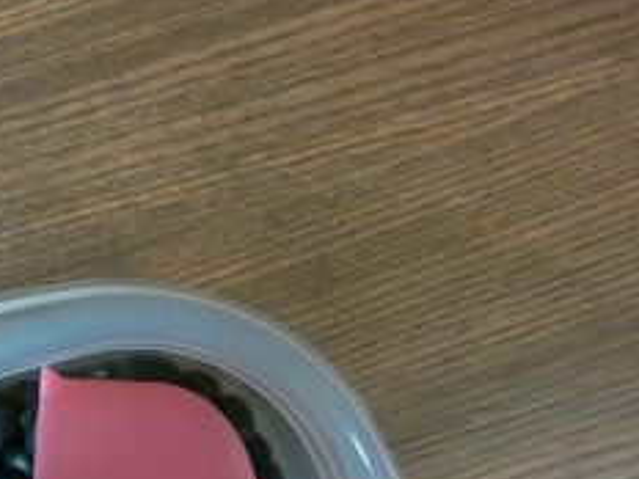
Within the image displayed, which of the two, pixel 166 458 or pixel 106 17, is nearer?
pixel 166 458

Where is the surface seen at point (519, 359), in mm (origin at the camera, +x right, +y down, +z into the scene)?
(43, 27, 217)

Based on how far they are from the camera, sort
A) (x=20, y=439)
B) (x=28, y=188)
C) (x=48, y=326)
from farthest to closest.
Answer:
(x=28, y=188), (x=20, y=439), (x=48, y=326)

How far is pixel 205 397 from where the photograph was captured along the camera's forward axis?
0.461 ft

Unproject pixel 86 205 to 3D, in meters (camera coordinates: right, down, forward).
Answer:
(-0.053, -0.008, 0.202)

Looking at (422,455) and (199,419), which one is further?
(422,455)

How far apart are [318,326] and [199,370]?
2.87 inches

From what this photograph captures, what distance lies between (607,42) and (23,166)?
0.135m

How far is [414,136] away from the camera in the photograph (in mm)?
215

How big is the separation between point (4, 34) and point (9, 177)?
0.034 metres

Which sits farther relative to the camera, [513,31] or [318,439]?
[513,31]

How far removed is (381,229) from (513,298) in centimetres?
3.3

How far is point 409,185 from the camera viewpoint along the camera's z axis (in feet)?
0.703

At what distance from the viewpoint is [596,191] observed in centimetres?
22.1

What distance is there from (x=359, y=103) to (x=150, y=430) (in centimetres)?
10.6

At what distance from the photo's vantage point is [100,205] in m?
0.202

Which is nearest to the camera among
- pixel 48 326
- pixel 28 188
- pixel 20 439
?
pixel 48 326

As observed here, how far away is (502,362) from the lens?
216mm

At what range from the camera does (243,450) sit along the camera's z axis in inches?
5.49

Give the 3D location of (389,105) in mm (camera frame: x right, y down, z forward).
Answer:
(15, -30, 214)

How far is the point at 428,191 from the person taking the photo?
8.46 inches

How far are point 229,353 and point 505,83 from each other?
4.45 inches

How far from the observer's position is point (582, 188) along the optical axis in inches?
8.70
